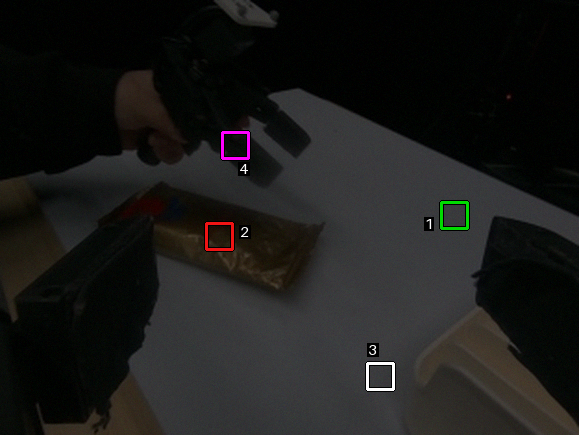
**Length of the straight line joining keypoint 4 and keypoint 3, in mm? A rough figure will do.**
191

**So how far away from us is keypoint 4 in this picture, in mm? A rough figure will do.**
289

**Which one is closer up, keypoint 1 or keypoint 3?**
keypoint 3

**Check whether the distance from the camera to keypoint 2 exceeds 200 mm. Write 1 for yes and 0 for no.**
1

